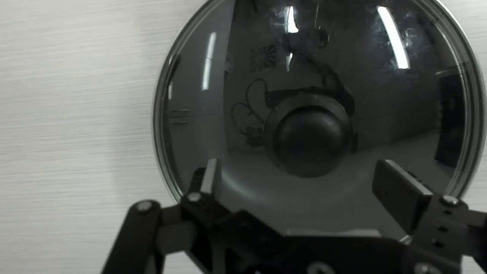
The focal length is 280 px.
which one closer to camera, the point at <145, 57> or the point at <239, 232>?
point at <239, 232>
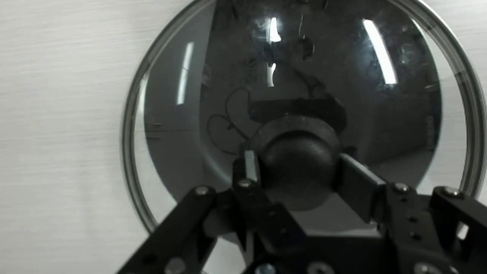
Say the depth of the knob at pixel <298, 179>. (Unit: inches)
5.9
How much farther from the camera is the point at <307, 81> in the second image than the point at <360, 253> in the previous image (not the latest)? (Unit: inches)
4.0
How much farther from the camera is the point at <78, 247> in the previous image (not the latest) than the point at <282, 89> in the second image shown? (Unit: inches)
7.9
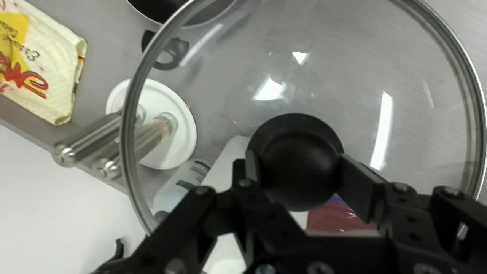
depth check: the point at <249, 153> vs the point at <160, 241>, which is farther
point at <249, 153>
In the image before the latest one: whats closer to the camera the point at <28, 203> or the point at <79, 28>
point at <79, 28>
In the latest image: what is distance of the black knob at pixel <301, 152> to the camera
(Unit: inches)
6.1
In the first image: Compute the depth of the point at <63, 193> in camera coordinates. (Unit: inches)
15.0
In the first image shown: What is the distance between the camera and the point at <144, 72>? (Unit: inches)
13.3
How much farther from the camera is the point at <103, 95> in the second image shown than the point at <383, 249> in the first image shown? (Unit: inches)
10.4
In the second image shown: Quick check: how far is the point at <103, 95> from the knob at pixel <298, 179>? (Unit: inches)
11.9
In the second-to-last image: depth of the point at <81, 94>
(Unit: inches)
14.1
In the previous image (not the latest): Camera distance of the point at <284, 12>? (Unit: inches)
7.2
